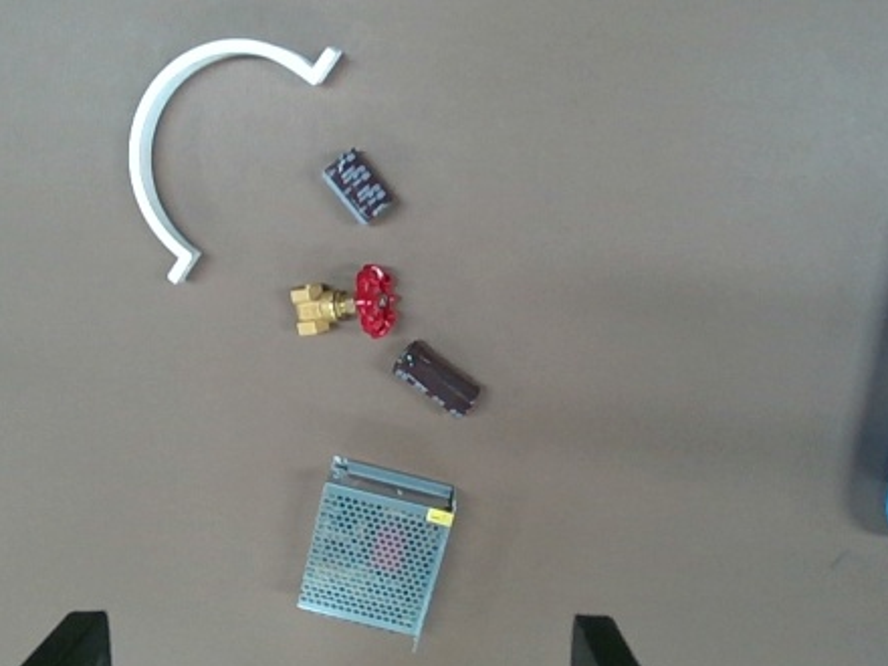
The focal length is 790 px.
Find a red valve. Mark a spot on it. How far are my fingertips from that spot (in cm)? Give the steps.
Where the fingertips would meet: pixel (340, 657), depth: about 16.4 cm
Red valve: pixel (376, 301), depth: about 54.3 cm
Forward = object depth - fingertip depth = 54.3 - 16.4 = 37.9 cm
Right of the fingertips: about 0.1 cm
Down from the fingertips: about -10.4 cm
Total distance = sqrt(forward^2 + right^2 + down^2) = sqrt(37.9^2 + 0.1^2 + (-10.4)^2) = 39.3 cm
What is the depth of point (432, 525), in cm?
58.8
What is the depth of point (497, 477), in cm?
61.2
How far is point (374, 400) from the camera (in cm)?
60.4
